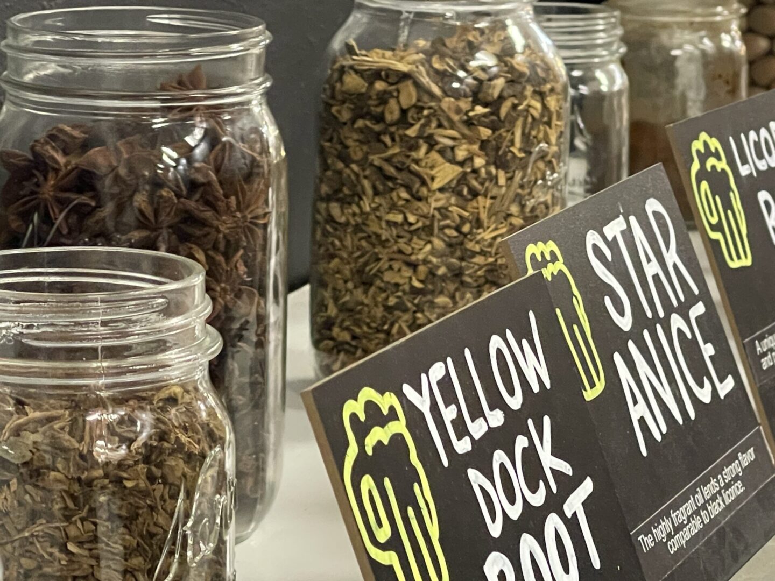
Question: What distance separates the jar rim at (135, 36) from the camera?
Answer: 22.5 in

Question: Estimate the camera's range to the point at (6, 429).
Answer: 19.0 in

Question: i need the depth for the point at (155, 225)
Answer: 21.7 in

